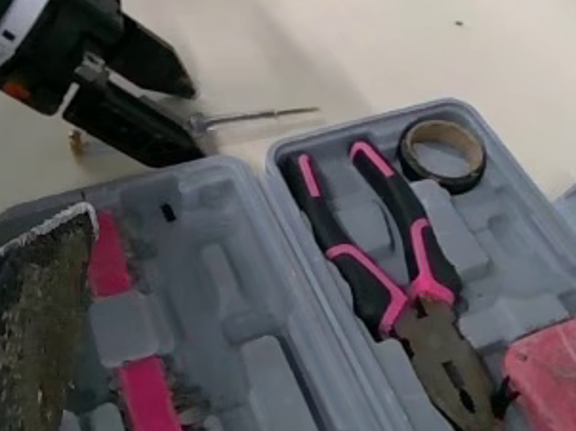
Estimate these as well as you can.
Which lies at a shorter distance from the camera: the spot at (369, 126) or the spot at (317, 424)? The spot at (317, 424).
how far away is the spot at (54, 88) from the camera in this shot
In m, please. 0.322 m.
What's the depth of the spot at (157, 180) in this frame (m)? 0.332 m.
